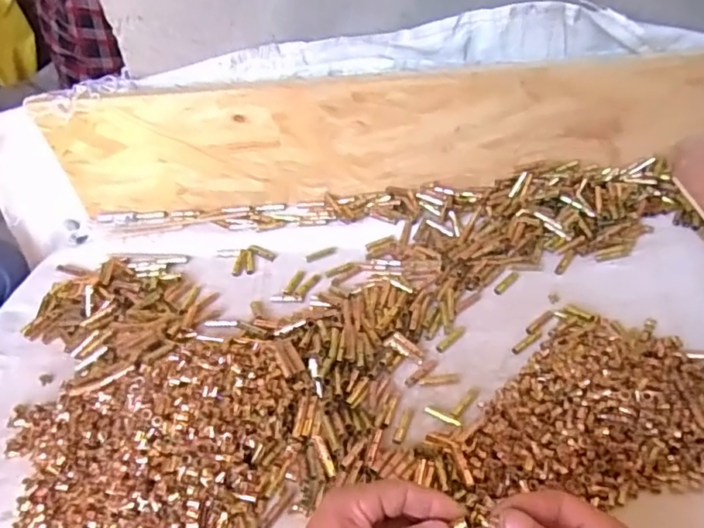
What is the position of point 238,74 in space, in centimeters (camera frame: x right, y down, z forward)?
(-14.2, -23.7, 74.1)

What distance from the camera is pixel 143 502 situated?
1.703 feet

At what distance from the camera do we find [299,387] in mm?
588

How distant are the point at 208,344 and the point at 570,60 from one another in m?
0.531

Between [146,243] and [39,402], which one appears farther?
[146,243]

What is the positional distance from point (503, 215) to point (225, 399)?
42.7cm

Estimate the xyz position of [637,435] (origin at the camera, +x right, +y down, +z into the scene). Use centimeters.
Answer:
(25.2, 15.2, 50.9)

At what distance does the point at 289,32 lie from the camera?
0.707 meters

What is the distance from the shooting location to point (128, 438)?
570 millimetres

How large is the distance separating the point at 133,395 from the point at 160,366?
3.8 cm

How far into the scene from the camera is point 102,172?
0.812 metres

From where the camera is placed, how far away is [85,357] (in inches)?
26.24

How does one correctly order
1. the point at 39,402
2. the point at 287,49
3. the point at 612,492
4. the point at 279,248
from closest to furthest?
1. the point at 612,492
2. the point at 39,402
3. the point at 287,49
4. the point at 279,248

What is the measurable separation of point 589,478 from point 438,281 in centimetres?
28.8

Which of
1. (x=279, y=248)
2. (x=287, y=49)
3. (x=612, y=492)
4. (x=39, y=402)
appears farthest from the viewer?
(x=279, y=248)

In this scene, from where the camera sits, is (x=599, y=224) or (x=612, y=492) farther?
(x=599, y=224)

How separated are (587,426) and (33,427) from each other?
551mm

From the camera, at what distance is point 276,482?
0.540m

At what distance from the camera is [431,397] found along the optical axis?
597 millimetres

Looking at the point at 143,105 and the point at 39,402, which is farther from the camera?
the point at 143,105

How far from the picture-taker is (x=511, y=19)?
0.678m

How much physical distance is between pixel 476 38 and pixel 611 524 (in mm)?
555

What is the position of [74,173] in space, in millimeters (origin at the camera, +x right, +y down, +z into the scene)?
(-376, -124, 811)
